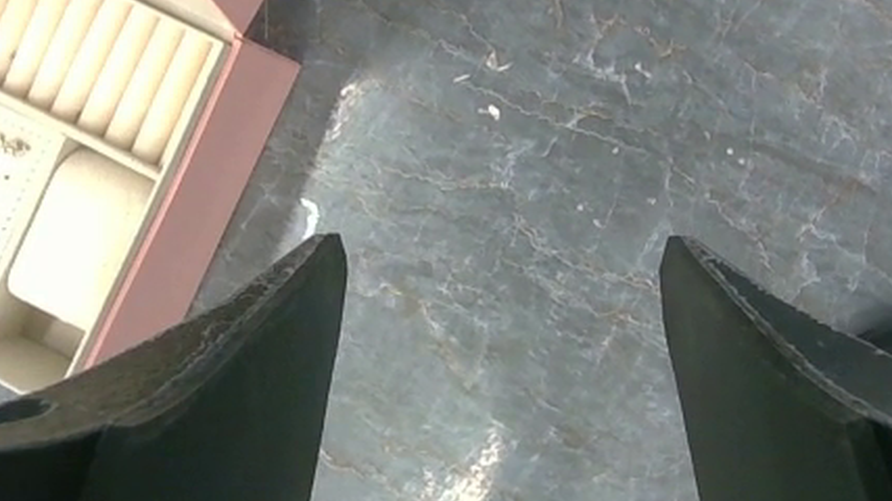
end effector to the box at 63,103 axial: 16.1 cm
